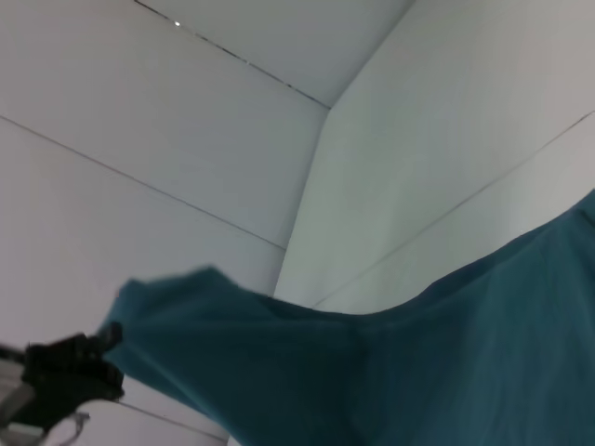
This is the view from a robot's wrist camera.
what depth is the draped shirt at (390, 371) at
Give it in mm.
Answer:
About 459 mm from the camera.
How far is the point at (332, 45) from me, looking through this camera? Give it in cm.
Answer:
Somewhere near 120.2 cm.
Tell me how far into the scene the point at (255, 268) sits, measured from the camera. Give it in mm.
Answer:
Depth: 1121 mm.
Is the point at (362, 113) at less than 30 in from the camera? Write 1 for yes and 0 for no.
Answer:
0
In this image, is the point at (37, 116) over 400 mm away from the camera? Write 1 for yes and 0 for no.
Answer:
1
